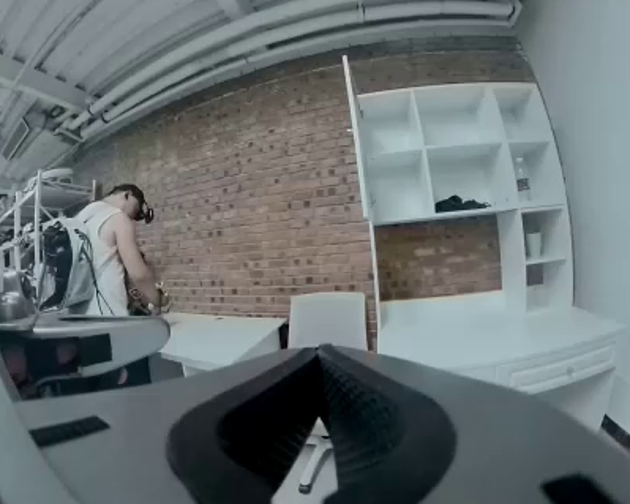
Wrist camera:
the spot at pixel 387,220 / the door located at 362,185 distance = 35 centimetres
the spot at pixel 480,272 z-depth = 124 centimetres
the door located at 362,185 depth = 77 centimetres
